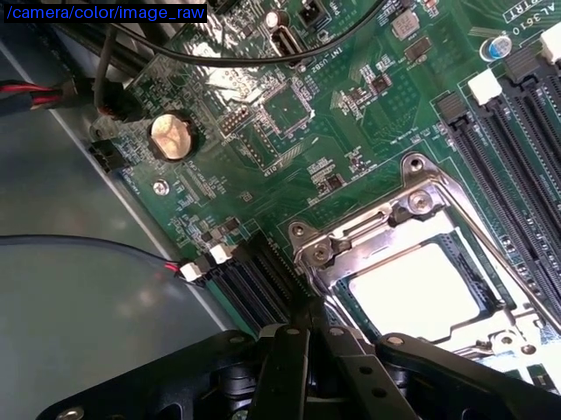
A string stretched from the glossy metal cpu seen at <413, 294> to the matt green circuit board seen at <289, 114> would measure 0.090 m.
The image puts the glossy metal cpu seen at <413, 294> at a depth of 0.144 m.
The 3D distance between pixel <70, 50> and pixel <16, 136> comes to 0.061 m.
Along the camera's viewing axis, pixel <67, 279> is 0.131 m out.
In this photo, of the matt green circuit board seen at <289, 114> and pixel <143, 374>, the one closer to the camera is pixel <143, 374>.
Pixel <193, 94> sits 0.147 m from the camera.
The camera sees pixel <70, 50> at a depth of 0.173 m.
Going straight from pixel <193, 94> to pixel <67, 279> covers 0.090 m.
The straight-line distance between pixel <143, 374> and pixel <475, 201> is 0.125 m.
